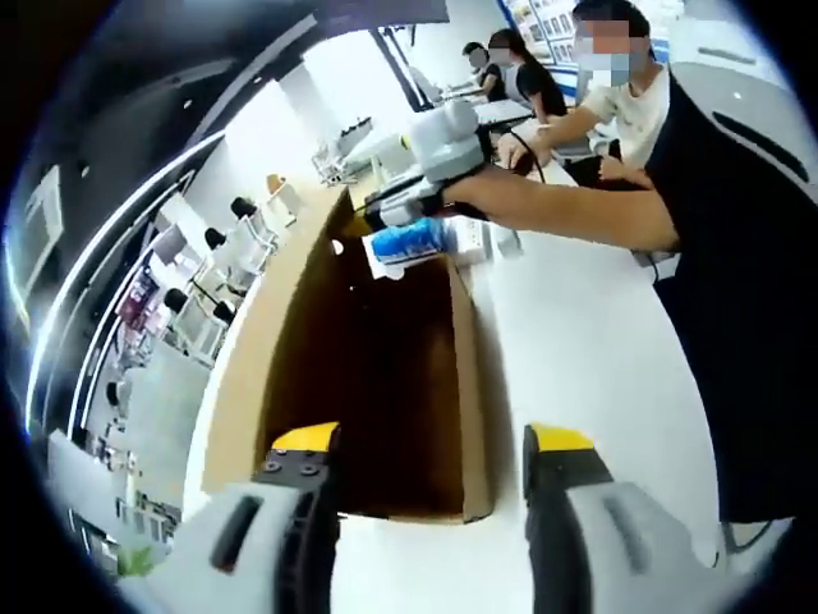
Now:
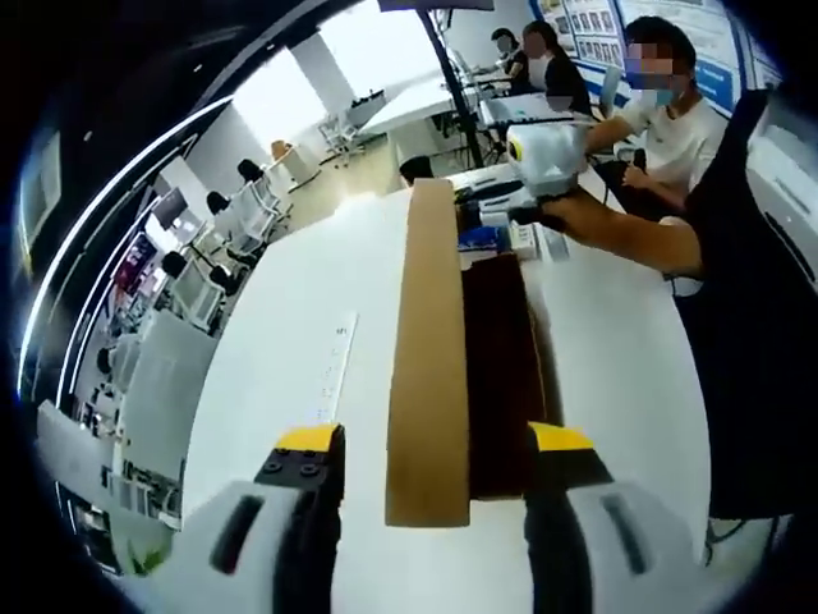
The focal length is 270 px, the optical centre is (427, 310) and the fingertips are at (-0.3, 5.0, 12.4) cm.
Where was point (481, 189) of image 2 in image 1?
[389, 189]
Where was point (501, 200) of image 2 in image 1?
[402, 194]
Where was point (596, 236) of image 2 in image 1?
[516, 214]
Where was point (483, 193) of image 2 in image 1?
[390, 192]
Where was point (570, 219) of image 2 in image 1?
[478, 200]
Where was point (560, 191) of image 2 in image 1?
[458, 171]
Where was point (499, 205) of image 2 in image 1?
[398, 200]
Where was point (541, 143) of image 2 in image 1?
[424, 124]
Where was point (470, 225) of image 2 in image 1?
[377, 227]
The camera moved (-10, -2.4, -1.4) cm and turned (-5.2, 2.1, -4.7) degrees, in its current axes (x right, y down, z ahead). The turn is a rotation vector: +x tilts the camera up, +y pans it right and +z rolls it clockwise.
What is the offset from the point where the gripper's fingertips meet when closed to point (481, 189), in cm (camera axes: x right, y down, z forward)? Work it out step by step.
Same point in image 1: (389, 189)
Lens distortion: small
With the camera's turn undone = (389, 189) rotated by (5.2, -2.1, 4.7) degrees = (388, 154)
Disparity in x = 388 - 481 = -93 px
Pixels from centre = 388 - 427 = -39 px
Depth = (focal length · move right - pixels from centre · move ahead) / disparity = (270 · (-10) - (-39) · (-1.4)) / (-93) = (-2700 - 54.6) / (-93) = -2754.6 / (-93) = 29.6 cm
Right of the camera ≈ 6.4 cm
Down from the camera ≈ -14.4 cm
From the fingertips = (right, down, depth) - fingertips = (6.4, -14.4, 29.6) - (-0.3, 5.0, 12.4) = (6.7, -19.4, 17.2) cm
If I closed now, would that point be between the fingertips? no
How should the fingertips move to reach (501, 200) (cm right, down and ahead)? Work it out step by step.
Same point in image 1: (402, 194)
Lens distortion: too large to triangulate
Depth by eye ≈ 27.1 cm
Right of the camera ≈ 8.1 cm
Down from the camera ≈ -12.0 cm
From the fingertips = (right, down, depth) - fingertips = (8.1, -12.0, 27.1) - (-0.3, 5.0, 12.4) = (8.4, -17.0, 14.7) cm
If I closed now, would that point be between the fingertips? no
